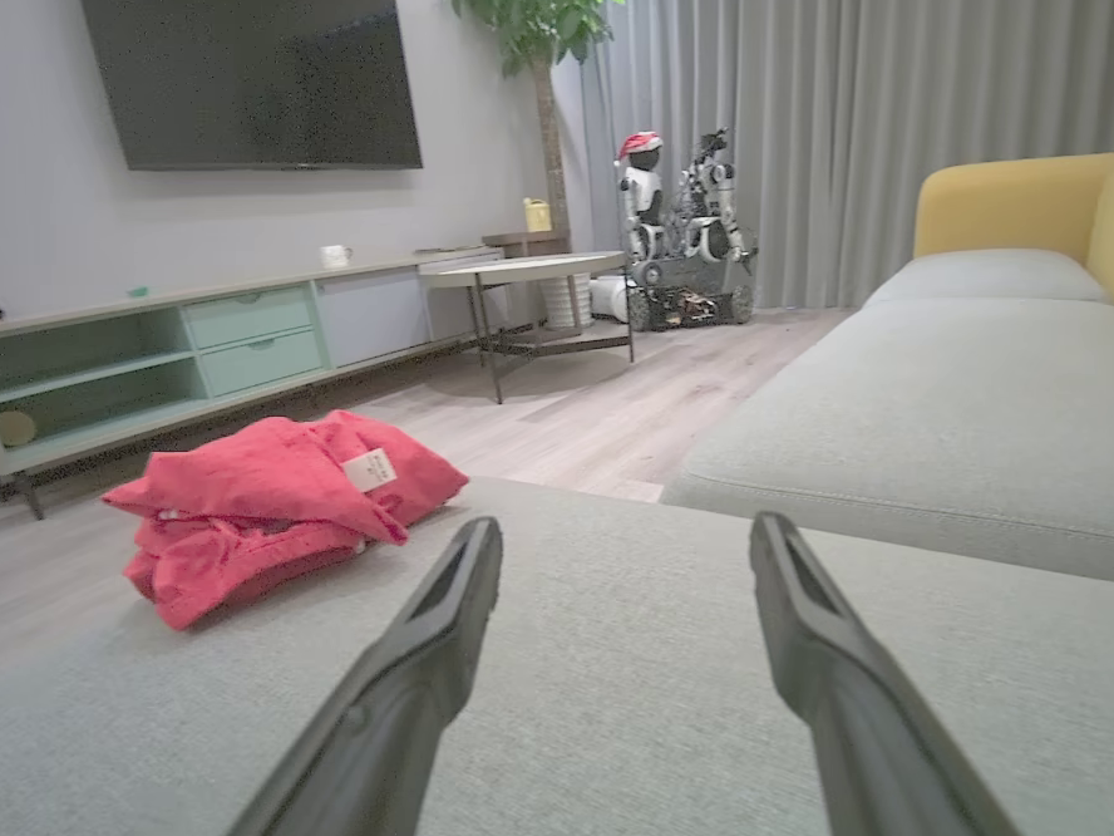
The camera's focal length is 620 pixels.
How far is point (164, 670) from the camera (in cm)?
35.3
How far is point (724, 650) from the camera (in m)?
0.309
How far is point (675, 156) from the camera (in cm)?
369.1
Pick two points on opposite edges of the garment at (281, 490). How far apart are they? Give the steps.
Actual size ≈ 11.6 cm
Endpoints: (254, 421), (313, 570)
Size in the image = √((313 − 254)² + (570 − 421)²) = 160 px
